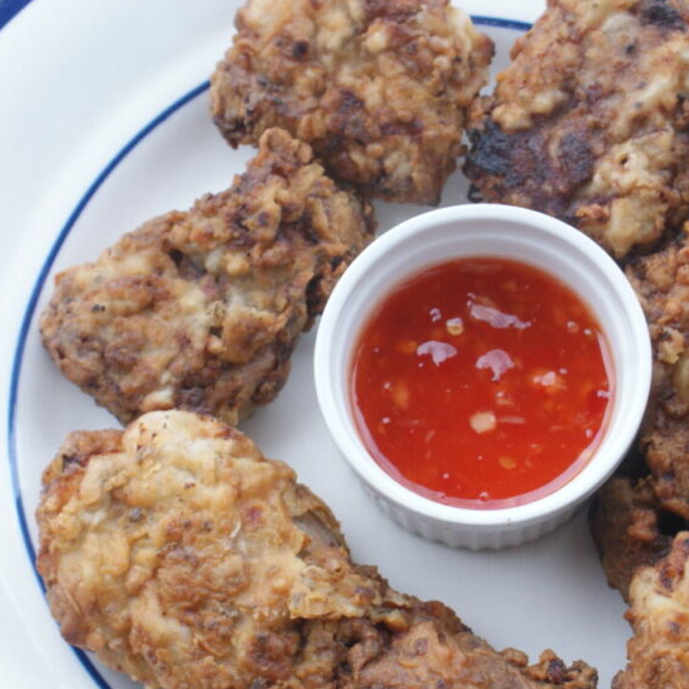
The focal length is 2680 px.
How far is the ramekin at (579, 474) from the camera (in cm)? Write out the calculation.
Edge pixels: (481, 204), (481, 549)
Real span ≈ 7.3 cm
Span in pixels = 549 - 204 = 345 px
Distance = focal length * real span / span in pixels = 2680 * 7.3 / 345 = 56.7 cm
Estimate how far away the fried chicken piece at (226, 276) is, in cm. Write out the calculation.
Edge pixels: (86, 393), (365, 199)
Real span ≈ 7.2 cm
Span in pixels = sqrt((365 - 86)^2 + (393 - 199)^2) = 340 px
Distance = focal length * real span / span in pixels = 2680 * 7.2 / 340 = 56.8 cm
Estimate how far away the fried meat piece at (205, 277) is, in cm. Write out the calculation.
Edge pixels: (84, 392), (365, 199)
Real span ≈ 7.3 cm
Span in pixels = sqrt((365 - 84)^2 + (392 - 199)^2) = 341 px
Distance = focal length * real span / span in pixels = 2680 * 7.3 / 341 = 57.4 cm
